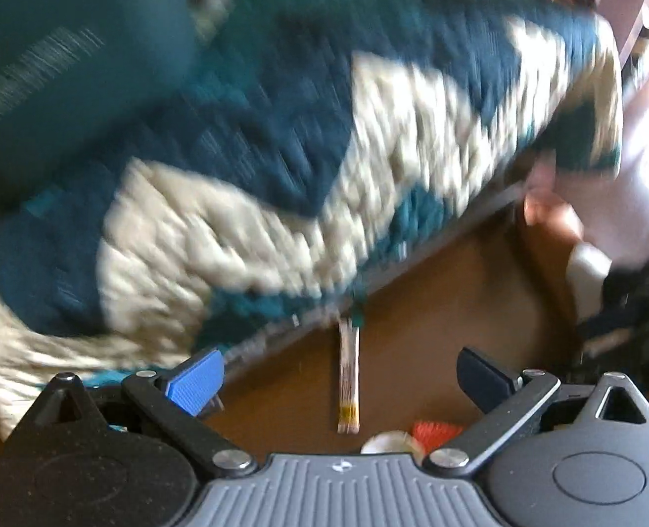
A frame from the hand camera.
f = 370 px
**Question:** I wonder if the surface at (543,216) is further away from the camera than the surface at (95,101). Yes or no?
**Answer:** yes

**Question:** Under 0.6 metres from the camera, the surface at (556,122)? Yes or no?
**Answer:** yes

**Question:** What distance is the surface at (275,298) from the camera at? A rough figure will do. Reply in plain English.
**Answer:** Measured from the camera, the surface at (275,298) is 0.24 metres away.

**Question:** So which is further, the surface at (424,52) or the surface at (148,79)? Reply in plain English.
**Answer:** When the surface at (424,52) and the surface at (148,79) are compared by camera distance, the farther is the surface at (424,52).

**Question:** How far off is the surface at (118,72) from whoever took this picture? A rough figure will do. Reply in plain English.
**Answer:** The surface at (118,72) has a depth from the camera of 0.16 metres.

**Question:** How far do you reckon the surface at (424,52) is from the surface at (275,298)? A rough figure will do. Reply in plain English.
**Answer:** The real-world distance between the surface at (424,52) and the surface at (275,298) is approximately 0.19 metres.

